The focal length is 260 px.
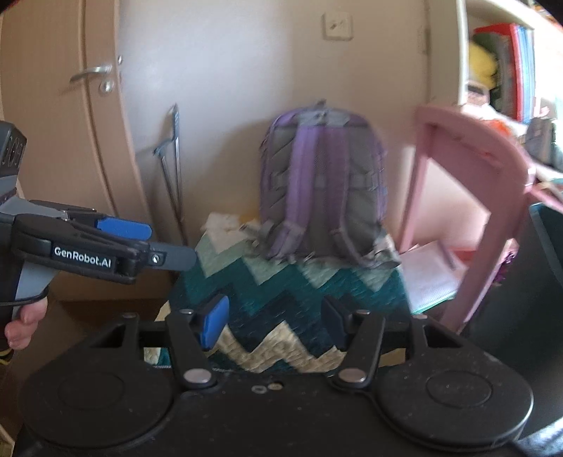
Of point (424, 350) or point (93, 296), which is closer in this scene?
point (424, 350)

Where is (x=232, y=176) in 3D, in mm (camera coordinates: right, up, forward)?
(-155, 212, 866)

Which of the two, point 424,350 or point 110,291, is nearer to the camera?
point 424,350

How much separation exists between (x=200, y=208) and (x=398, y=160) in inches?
28.58

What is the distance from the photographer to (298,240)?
0.703 metres

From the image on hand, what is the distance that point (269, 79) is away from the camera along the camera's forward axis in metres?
0.678

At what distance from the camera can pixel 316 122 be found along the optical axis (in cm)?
65.5

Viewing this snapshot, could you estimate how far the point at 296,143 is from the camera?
0.658 metres

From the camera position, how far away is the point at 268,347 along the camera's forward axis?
52.3 cm

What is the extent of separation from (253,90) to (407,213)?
0.636 m

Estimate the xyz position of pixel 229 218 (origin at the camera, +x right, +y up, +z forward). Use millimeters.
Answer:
(-169, 70, 904)

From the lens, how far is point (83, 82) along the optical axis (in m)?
0.580

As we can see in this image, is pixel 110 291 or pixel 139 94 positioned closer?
pixel 139 94

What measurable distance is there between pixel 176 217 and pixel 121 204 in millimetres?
240

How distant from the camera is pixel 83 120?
659 mm

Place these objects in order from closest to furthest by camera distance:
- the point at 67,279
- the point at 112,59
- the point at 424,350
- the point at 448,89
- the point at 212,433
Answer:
the point at 212,433 → the point at 424,350 → the point at 448,89 → the point at 112,59 → the point at 67,279

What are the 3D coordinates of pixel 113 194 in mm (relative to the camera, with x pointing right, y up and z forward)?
(-625, 168, 844)

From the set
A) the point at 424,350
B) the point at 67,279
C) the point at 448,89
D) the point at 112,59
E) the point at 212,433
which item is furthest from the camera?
the point at 67,279

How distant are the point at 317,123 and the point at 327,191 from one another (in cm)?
19.1

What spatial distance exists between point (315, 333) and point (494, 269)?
385 millimetres

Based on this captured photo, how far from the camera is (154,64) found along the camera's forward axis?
0.667 metres

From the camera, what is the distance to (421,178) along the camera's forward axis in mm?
707

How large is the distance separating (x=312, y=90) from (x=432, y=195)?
0.536m
